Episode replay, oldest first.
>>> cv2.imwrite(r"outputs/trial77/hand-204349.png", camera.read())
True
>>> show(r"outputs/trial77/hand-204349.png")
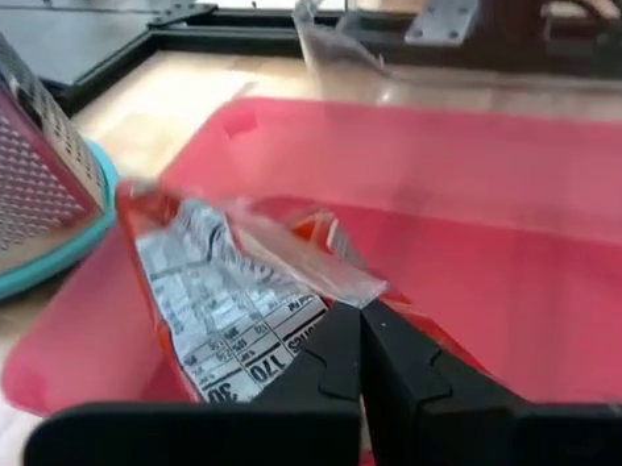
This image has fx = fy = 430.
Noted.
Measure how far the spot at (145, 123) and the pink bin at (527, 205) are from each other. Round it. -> 31 cm
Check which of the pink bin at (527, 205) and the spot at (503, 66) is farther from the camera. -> the spot at (503, 66)
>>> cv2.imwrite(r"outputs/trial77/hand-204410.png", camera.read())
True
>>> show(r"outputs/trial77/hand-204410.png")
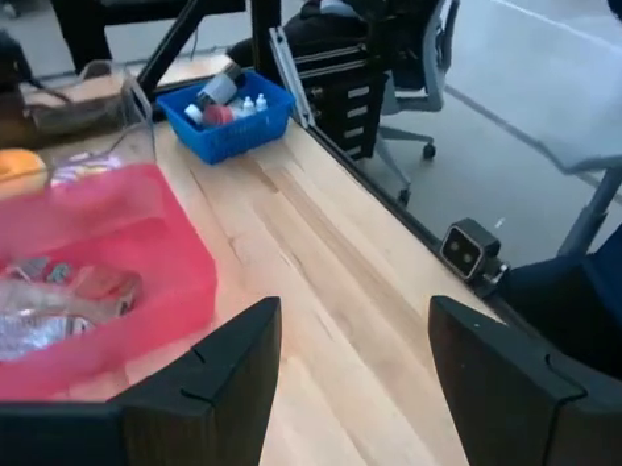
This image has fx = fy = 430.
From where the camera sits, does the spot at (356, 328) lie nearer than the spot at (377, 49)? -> yes
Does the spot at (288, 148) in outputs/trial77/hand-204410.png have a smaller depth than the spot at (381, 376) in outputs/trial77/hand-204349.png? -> no
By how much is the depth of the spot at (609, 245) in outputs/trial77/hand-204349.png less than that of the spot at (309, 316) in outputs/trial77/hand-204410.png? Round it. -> 19 cm
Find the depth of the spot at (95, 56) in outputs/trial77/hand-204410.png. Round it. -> 87 cm
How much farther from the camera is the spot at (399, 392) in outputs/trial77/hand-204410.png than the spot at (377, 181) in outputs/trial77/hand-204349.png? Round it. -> 11 cm
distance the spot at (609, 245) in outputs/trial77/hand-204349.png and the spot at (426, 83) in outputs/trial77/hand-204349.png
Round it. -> 20 cm
